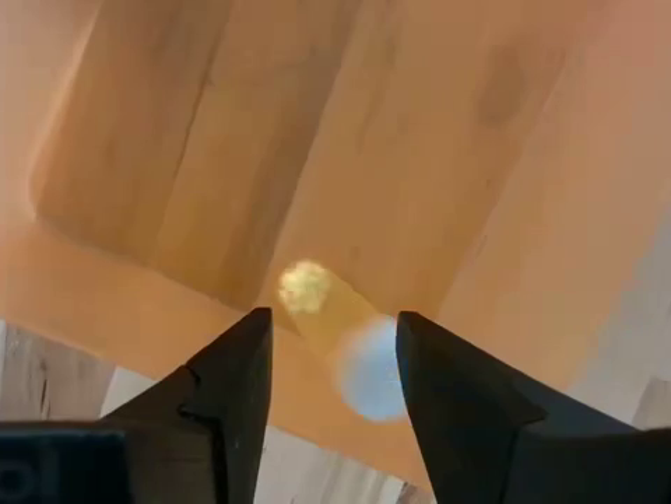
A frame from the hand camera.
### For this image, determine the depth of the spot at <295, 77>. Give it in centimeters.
17.1 centimeters

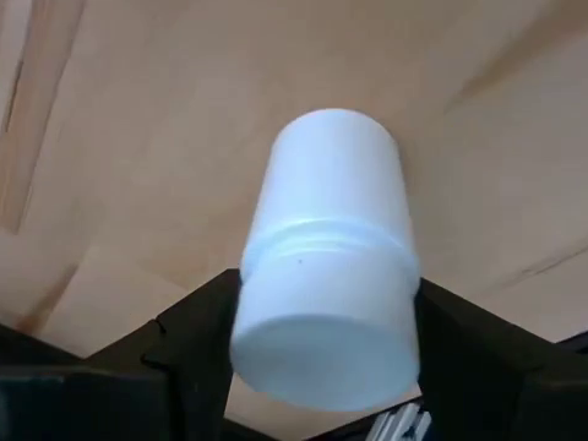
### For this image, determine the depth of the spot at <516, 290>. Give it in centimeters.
15.6 centimeters

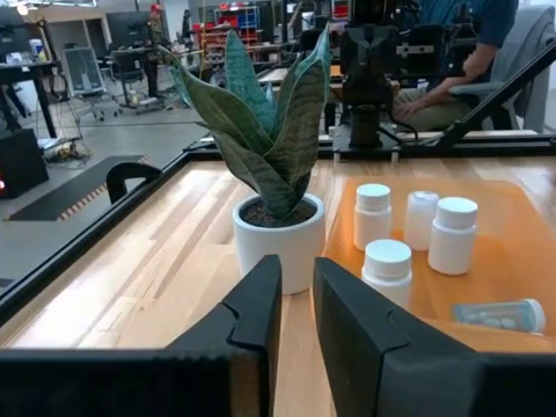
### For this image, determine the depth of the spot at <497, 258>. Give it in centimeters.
39.8 centimeters

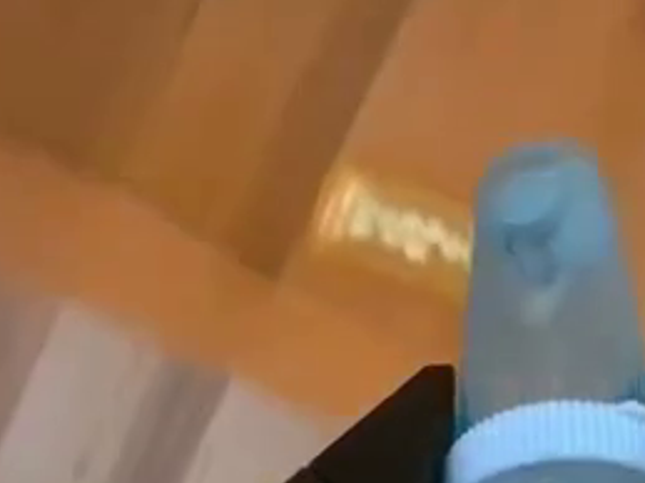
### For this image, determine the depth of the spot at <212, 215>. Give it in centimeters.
20.8 centimeters

